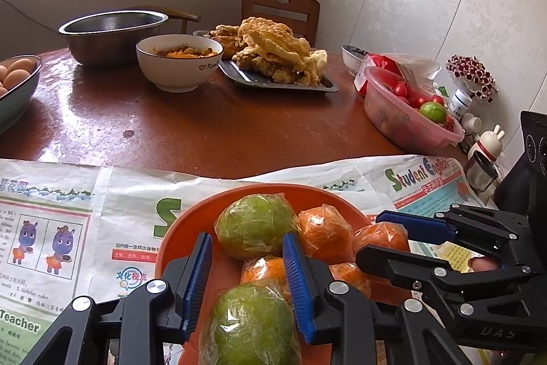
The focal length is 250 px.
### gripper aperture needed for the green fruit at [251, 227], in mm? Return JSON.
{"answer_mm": 52}

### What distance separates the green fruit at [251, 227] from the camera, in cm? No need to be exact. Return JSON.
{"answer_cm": 14}

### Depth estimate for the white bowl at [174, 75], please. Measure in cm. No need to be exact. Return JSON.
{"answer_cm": 27}

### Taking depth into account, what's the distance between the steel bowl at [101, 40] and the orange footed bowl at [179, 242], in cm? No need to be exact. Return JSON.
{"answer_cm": 31}

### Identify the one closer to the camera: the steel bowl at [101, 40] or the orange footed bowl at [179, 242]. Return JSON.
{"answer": "orange footed bowl"}

